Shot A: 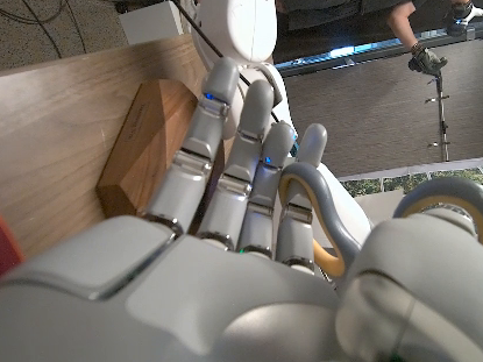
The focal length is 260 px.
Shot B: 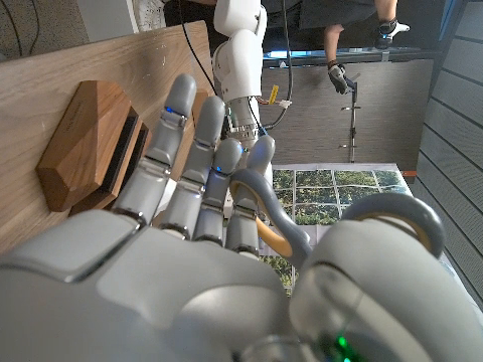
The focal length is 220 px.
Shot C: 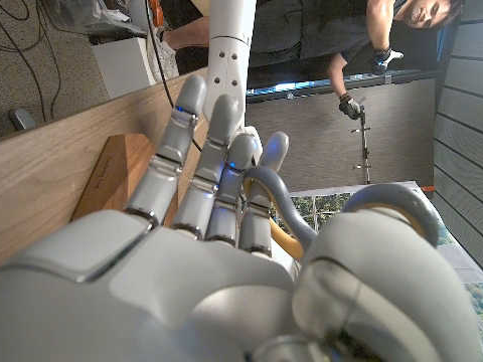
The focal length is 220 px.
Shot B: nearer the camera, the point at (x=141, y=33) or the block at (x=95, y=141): block at (x=95, y=141)
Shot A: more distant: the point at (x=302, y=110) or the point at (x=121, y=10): point at (x=302, y=110)
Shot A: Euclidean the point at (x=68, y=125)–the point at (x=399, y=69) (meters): 1.97
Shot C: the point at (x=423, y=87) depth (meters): 1.72
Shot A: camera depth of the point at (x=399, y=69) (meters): 1.62
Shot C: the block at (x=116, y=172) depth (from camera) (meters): 0.26
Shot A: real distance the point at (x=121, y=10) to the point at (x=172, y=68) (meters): 1.45
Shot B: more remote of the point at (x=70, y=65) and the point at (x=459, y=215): point at (x=459, y=215)
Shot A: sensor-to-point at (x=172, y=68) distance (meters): 0.36
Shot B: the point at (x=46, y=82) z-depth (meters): 0.24
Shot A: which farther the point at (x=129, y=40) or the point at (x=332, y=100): point at (x=332, y=100)
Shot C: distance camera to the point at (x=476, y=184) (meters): 1.46
